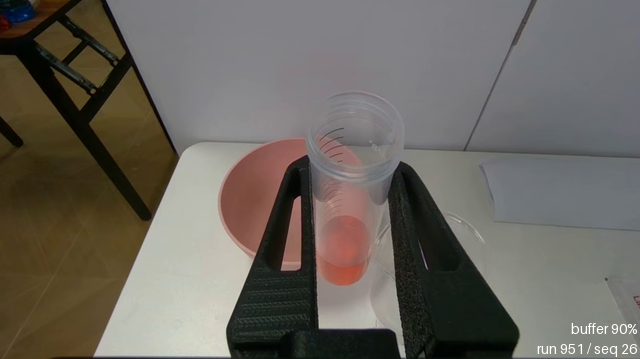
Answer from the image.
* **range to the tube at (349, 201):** 0.117 meters
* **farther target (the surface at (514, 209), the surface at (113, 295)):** the surface at (113, 295)
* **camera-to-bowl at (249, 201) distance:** 0.364 meters
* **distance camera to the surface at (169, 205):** 0.402 meters
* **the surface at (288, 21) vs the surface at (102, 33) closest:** the surface at (288, 21)
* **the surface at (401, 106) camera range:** 0.409 meters
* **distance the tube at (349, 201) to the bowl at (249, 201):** 0.262 meters
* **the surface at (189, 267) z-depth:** 0.353 meters
